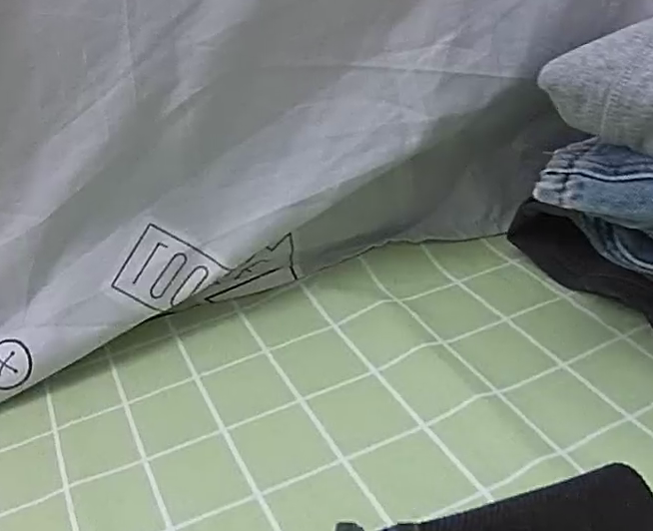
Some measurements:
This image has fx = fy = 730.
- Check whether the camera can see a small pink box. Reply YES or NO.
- NO.
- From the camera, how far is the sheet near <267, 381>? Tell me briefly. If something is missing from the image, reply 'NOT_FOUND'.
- Depth: 0.353m.
